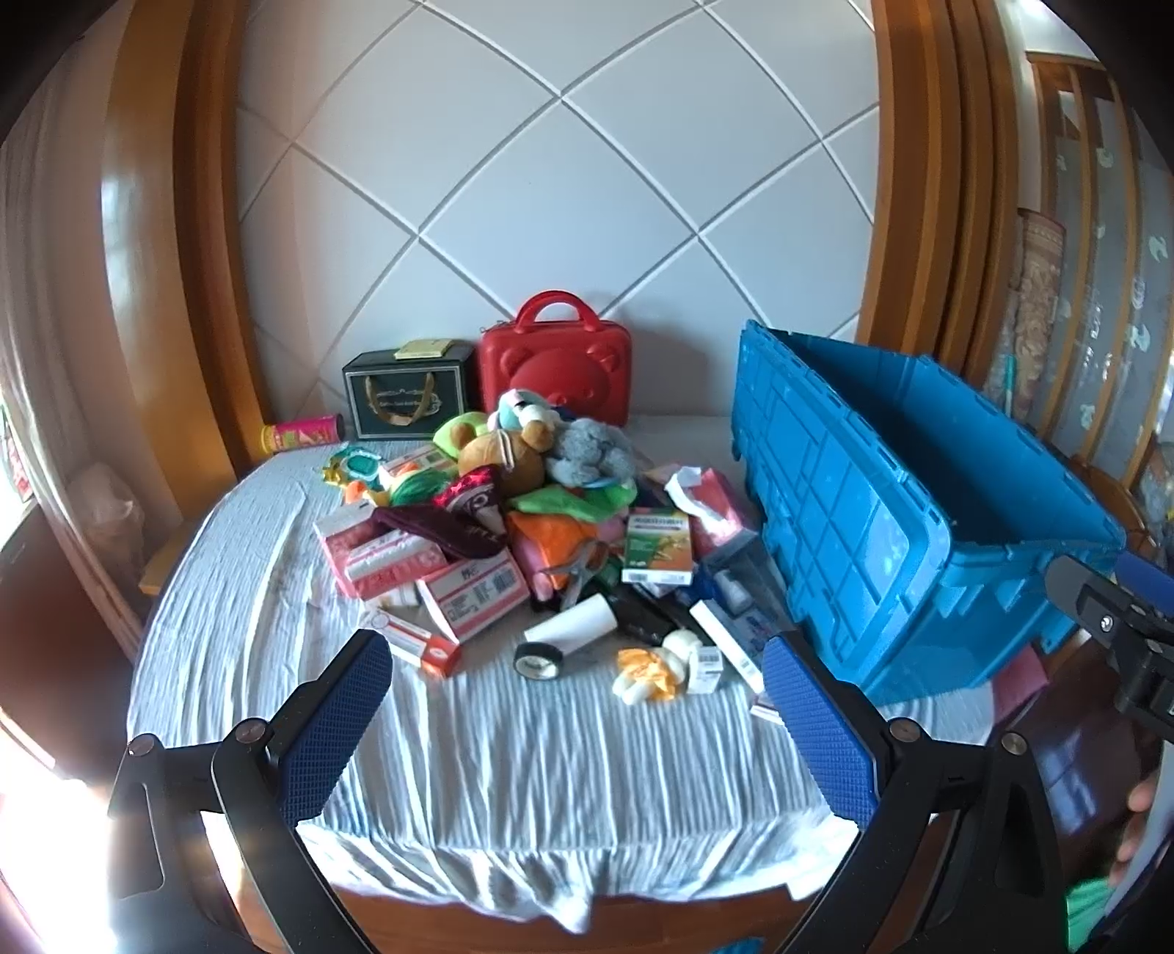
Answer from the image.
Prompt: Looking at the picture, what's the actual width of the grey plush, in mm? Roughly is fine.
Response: 117

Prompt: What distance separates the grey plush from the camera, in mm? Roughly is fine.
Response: 594

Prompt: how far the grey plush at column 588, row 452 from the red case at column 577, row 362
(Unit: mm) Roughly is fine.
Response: 305

